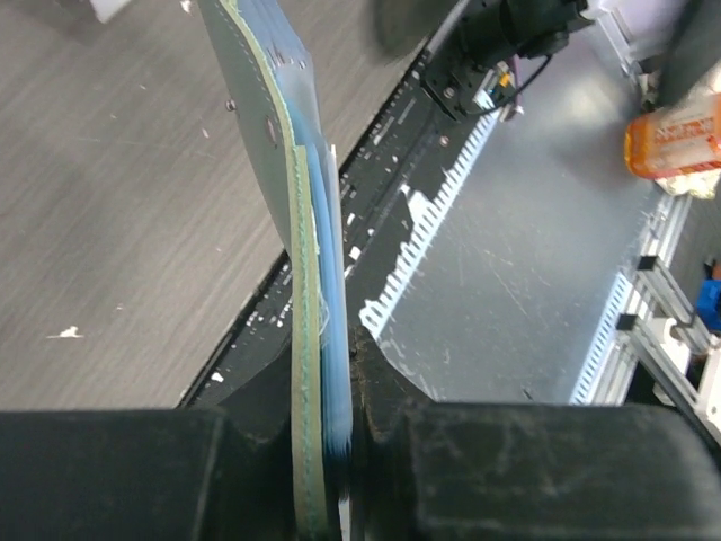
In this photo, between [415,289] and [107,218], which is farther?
[415,289]

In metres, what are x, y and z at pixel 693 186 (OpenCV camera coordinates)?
(0.563, -0.142, 0.844)

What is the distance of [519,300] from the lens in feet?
2.074

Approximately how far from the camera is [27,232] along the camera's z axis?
1.083 ft

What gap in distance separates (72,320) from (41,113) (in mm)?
150

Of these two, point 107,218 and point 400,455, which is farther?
point 107,218

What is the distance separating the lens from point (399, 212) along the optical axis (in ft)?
1.710

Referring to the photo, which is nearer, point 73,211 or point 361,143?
point 73,211

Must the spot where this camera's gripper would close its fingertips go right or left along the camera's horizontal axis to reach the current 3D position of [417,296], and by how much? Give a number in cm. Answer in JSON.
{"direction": "right", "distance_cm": 7.0}

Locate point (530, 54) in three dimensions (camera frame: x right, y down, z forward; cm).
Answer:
(18.0, -23.0, 52.6)

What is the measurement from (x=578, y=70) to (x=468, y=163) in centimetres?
28.9

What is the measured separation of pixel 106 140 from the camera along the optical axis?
0.360 m

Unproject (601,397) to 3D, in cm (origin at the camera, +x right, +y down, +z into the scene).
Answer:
(35.9, 19.0, 73.9)

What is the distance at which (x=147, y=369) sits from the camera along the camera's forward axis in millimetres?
374

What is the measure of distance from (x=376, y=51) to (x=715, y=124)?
49.9 centimetres

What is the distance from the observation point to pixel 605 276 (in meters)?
0.751

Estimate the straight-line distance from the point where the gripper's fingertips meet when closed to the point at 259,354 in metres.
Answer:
0.295

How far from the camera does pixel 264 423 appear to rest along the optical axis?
0.074m

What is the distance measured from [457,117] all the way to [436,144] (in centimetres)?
4.8

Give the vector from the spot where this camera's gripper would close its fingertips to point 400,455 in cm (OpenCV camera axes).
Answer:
(1.3, -0.3, -10.7)

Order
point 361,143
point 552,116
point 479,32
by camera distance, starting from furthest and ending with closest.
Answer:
point 552,116, point 479,32, point 361,143

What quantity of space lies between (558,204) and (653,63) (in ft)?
1.156

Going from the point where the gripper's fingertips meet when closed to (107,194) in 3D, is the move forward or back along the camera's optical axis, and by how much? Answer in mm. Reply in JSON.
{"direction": "forward", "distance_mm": 211}

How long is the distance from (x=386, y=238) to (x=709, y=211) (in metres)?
3.468

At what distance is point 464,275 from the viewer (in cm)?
57.5

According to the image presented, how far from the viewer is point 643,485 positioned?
32 millimetres

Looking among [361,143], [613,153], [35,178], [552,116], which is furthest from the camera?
[613,153]
